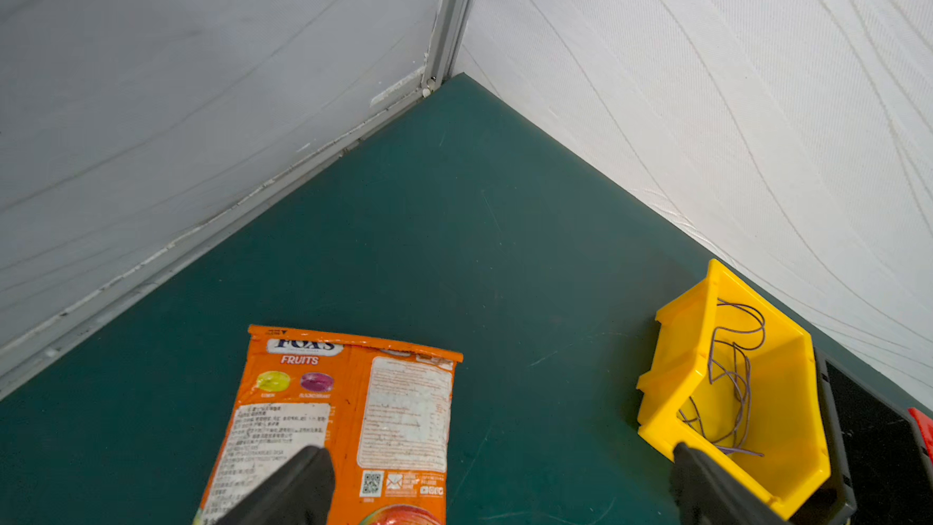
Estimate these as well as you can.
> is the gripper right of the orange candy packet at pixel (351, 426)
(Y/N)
Y
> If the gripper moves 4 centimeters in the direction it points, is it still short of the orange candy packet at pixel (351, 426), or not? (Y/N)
Y
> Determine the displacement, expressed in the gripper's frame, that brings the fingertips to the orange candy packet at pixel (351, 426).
left 8.6 centimeters; down 8.2 centimeters; forward 8.2 centimeters
